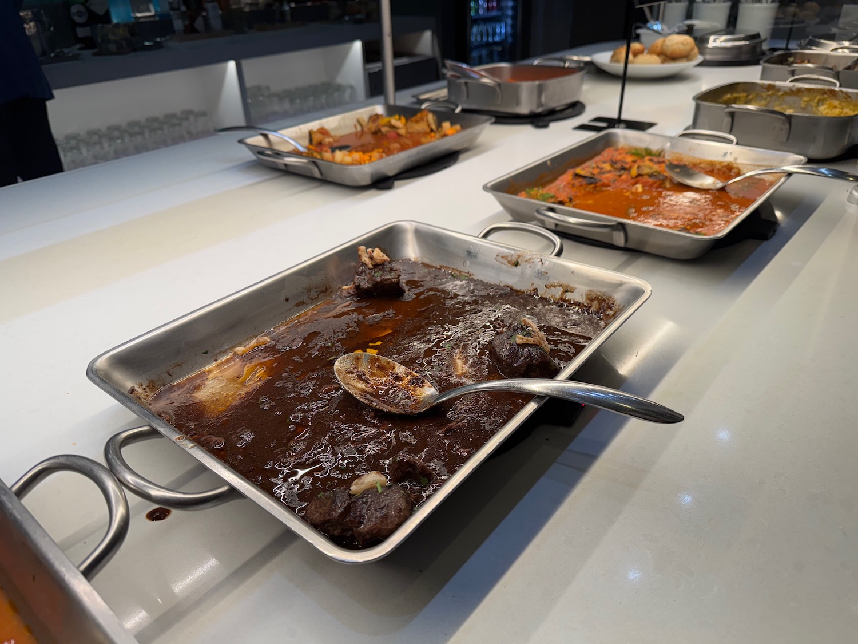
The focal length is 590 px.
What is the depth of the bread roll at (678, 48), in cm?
224.2
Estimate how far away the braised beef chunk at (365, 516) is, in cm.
50.4
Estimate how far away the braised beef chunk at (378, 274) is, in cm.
90.5
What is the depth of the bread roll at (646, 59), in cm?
228.1
